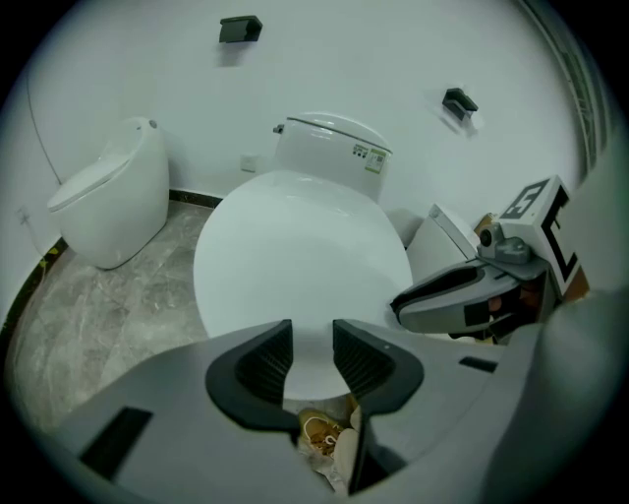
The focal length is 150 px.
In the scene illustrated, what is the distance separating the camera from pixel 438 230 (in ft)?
2.121

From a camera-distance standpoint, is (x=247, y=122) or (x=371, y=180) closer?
(x=371, y=180)

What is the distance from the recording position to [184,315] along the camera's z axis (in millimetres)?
439

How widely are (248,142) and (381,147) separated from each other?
0.674m

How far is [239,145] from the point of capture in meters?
0.665

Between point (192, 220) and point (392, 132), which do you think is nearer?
point (392, 132)

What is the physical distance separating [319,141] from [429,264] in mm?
786

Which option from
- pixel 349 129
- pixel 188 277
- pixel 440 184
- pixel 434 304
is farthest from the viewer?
pixel 440 184

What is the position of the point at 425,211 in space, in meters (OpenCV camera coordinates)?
(0.750, -0.255, 0.847)

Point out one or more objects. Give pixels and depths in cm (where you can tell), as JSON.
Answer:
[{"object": "lid", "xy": [294, 257]}, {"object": "cistern", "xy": [329, 148], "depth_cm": 41.9}]

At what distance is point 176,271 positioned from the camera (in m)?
0.543

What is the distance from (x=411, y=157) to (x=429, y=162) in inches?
5.18

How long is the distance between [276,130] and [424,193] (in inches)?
35.37

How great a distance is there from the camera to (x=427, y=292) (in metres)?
0.123

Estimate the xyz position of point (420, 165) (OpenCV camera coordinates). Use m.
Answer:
(0.608, -0.475, 0.675)

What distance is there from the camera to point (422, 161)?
659 millimetres

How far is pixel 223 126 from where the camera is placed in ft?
1.933

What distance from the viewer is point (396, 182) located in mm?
755
